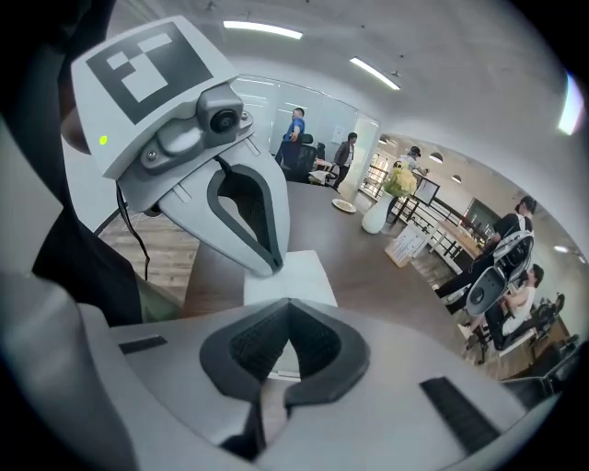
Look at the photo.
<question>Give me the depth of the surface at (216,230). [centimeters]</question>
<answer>Around 10.3 cm</answer>
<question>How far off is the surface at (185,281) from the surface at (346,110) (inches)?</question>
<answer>Around 178.1 in</answer>
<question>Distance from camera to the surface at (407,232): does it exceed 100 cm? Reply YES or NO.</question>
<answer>NO</answer>
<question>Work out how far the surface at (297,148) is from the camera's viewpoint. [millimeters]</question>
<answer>Around 1655 mm</answer>
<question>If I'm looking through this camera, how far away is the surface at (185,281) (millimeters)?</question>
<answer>Around 939 mm</answer>
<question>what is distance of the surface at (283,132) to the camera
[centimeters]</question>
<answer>Around 283.1 cm</answer>
